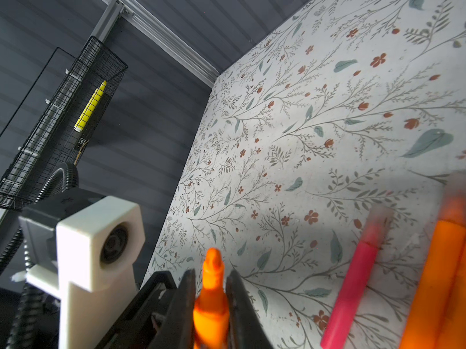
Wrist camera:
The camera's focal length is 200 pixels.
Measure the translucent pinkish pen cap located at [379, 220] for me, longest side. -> Around 3.5 centimeters, longest side.
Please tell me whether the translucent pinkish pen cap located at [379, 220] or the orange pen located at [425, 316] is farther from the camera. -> I think the translucent pinkish pen cap.
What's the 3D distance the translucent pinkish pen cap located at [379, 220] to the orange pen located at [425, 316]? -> About 6.6 centimeters.
